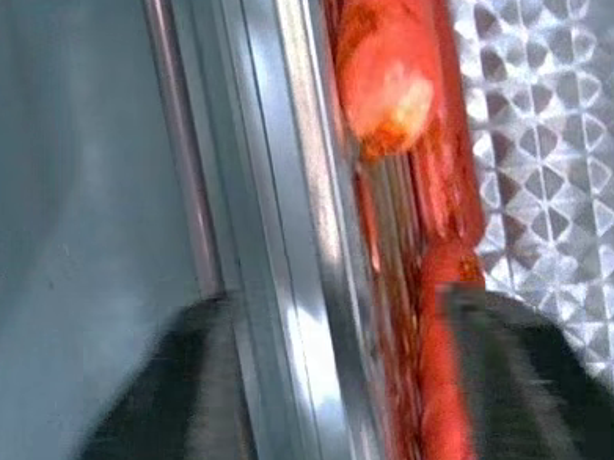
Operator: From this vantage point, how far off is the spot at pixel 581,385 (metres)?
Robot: It's roughly 0.070 metres from the lens.
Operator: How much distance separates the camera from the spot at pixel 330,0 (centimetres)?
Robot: The depth is 10.3 centimetres.
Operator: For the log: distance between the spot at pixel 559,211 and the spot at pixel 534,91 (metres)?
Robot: It comes to 0.051 metres.
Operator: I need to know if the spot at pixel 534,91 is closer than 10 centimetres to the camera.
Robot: No
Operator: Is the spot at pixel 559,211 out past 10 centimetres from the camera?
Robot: Yes
